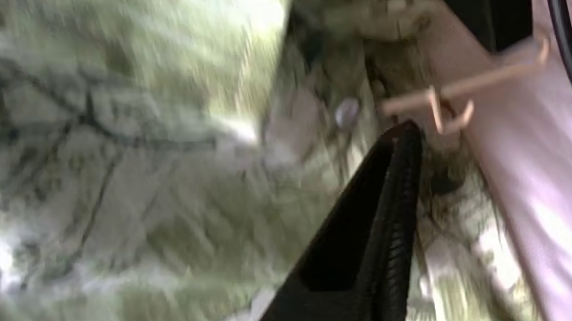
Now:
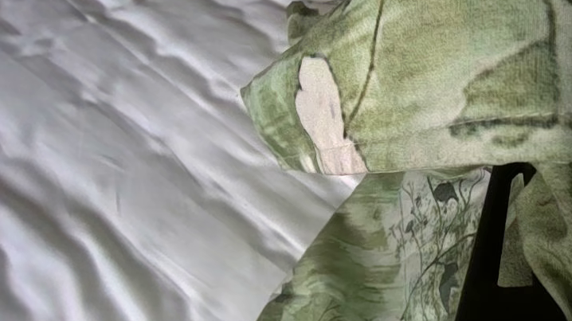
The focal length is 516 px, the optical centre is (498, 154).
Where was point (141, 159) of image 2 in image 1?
out of view
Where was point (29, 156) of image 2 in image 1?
out of view
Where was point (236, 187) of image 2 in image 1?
out of view
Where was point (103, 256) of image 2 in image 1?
out of view
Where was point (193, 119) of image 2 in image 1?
out of view
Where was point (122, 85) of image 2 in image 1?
out of view
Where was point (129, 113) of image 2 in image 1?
out of view
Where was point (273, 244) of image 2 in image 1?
out of view
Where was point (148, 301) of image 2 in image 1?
out of view
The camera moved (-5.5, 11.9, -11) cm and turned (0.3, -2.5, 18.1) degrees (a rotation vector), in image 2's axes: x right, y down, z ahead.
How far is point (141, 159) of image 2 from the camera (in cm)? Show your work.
Same point in image 1: out of view, so can't triangulate
Depth by eye ~ 39.6 cm
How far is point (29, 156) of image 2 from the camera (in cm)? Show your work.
Same point in image 1: out of view, so can't triangulate
Depth by eye ~ 38.1 cm
